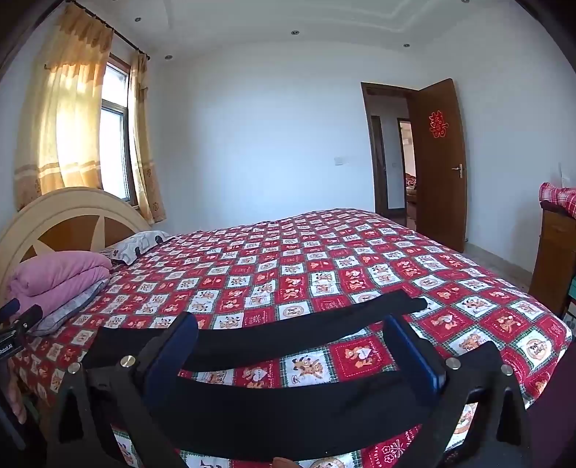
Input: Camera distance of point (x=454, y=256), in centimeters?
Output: Point (x=454, y=256) lies at roughly 69.4 cm from the camera.
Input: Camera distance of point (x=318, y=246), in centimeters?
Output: Point (x=318, y=246) lies at roughly 100.9 cm from the camera.
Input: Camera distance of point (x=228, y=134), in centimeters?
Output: Point (x=228, y=134) lies at roughly 233.1 cm from the camera.
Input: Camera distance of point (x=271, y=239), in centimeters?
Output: Point (x=271, y=239) lies at roughly 120.8 cm from the camera.
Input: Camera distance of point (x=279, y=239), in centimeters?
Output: Point (x=279, y=239) lies at roughly 120.4 cm from the camera.
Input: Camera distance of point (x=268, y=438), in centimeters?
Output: Point (x=268, y=438) lies at roughly 21.0 cm from the camera.
